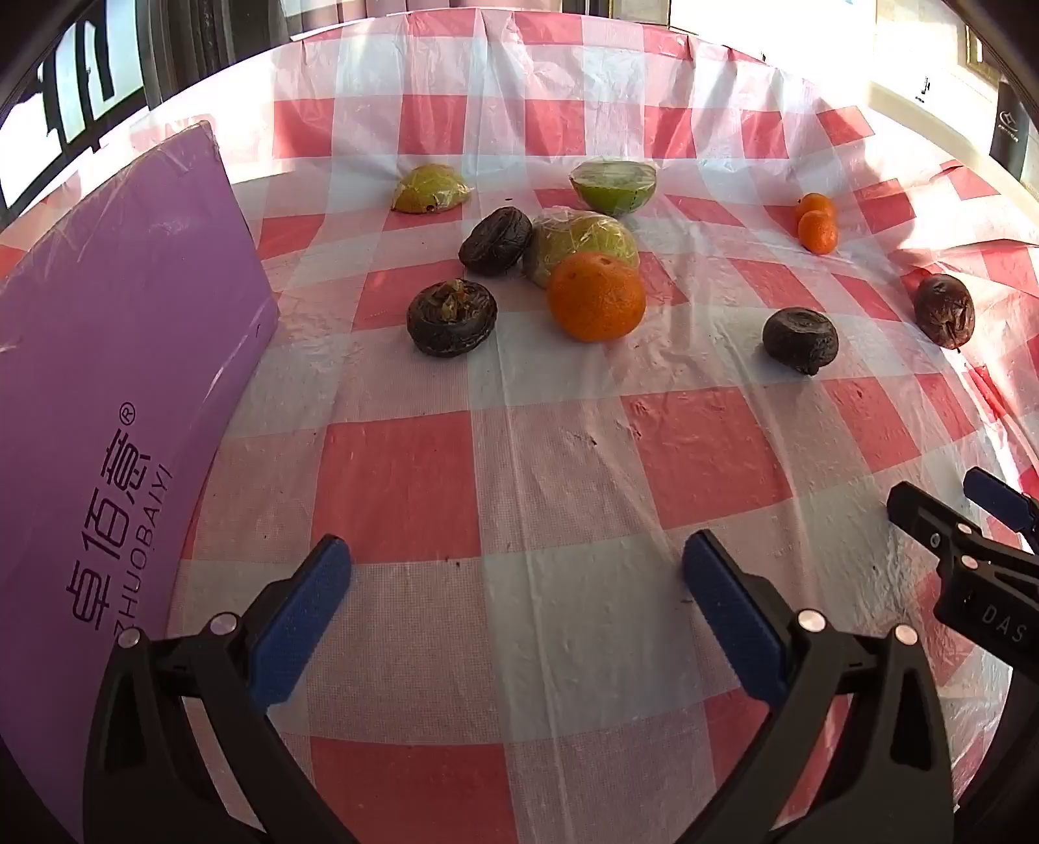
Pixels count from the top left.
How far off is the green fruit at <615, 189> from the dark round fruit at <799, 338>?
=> 14.8 centimeters.
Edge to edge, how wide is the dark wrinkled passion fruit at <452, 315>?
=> 3.7 centimeters.
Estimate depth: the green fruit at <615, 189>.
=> 21.8 centimeters.
